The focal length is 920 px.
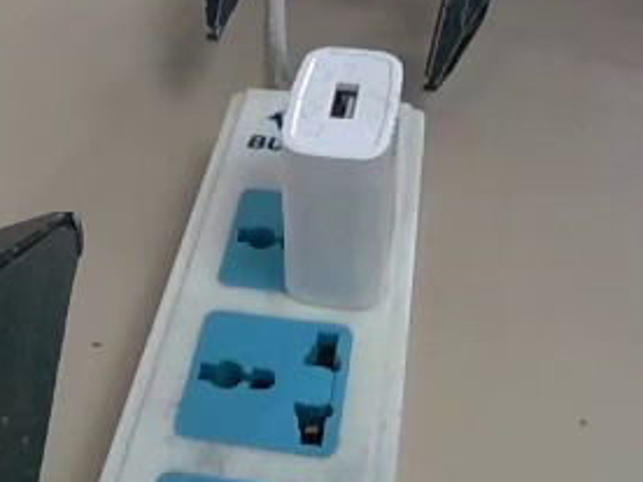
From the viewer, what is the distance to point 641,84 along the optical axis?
35.6cm

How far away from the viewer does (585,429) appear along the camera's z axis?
0.248m

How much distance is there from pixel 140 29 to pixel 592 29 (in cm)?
18.5

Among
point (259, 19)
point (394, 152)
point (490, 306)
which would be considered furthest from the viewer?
point (259, 19)

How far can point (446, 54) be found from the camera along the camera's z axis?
0.978 feet

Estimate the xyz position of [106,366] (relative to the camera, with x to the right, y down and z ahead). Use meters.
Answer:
(-0.058, 0.034, 0.251)

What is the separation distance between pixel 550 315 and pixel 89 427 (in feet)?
0.436

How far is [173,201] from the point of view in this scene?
0.975 ft

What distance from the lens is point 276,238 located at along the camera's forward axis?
0.852ft

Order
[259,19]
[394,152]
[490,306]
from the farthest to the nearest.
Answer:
[259,19] > [490,306] > [394,152]

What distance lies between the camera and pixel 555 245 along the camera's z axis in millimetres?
292

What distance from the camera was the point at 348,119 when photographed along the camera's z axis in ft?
0.715

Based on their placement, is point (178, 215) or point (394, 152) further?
point (178, 215)

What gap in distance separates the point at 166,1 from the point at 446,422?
218 mm

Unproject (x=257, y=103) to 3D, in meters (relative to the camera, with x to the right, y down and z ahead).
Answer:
(-0.021, -0.046, 0.302)

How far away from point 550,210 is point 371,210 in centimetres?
10.3

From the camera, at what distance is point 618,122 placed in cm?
33.9

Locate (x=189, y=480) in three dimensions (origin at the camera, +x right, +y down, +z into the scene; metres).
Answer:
(-0.030, 0.053, 0.210)

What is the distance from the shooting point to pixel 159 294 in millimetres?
270

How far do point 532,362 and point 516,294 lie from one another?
0.95 inches

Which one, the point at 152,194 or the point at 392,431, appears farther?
the point at 152,194

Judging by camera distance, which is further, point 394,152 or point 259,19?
point 259,19

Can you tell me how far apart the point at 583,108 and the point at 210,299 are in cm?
17.2
